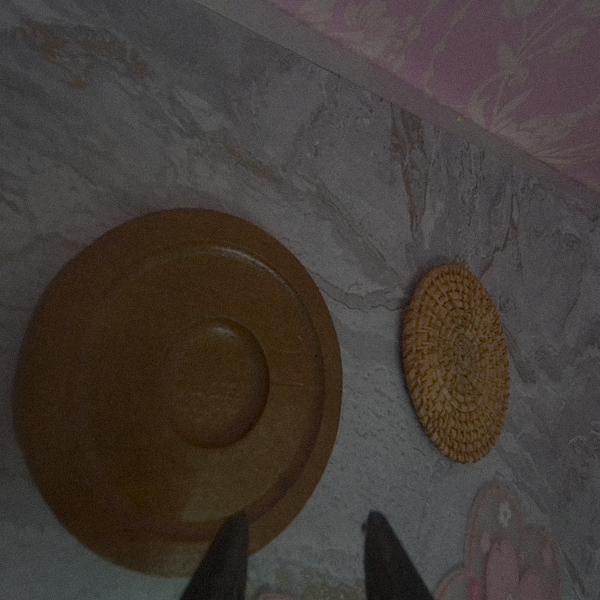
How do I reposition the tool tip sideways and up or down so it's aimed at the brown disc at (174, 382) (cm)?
4.0 cm to the left; 1.1 cm up
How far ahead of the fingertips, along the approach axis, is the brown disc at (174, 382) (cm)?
4.2 cm
